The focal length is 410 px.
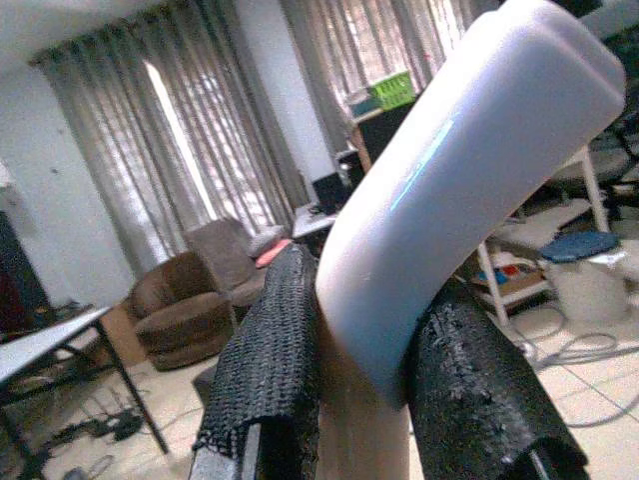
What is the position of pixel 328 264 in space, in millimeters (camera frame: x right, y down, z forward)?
(2, 5, 76)

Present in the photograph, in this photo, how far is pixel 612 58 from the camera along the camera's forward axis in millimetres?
66

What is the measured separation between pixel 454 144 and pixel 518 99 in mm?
12

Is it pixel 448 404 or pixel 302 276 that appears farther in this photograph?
pixel 302 276

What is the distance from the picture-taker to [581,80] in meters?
0.06

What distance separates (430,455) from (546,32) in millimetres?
68

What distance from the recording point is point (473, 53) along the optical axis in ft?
0.22

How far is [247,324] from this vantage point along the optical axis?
0.240 ft

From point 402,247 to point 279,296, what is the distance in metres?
0.02

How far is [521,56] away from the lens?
0.06 meters

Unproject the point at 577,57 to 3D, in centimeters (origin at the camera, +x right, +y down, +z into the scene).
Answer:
(4.0, -2.7, 6.2)

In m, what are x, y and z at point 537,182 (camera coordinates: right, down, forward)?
(0.038, -0.009, 0.070)

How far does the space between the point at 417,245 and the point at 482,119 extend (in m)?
0.02

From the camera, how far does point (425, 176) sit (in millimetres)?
67

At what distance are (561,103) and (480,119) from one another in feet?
0.04

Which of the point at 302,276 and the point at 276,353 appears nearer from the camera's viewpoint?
the point at 276,353

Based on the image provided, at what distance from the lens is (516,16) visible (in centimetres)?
6.5

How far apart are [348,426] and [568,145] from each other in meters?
0.06

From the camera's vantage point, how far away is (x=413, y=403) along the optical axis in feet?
0.23

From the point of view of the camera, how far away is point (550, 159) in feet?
0.22
